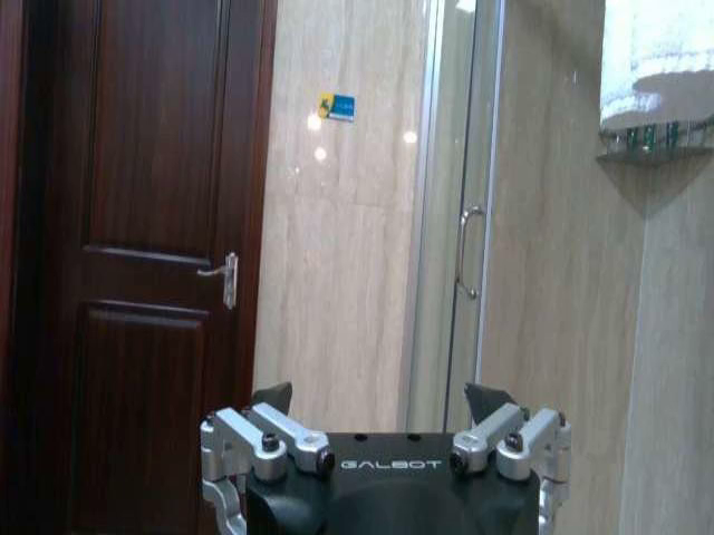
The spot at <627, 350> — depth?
I'd say 1341 mm.
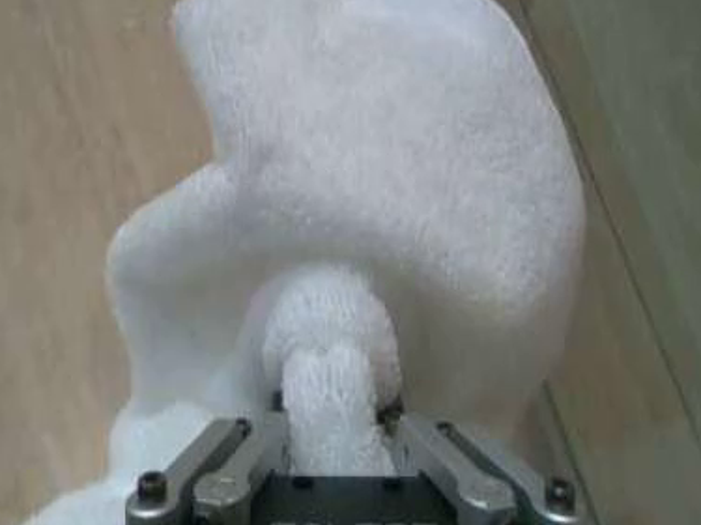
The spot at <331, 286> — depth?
I'd say 188 mm.
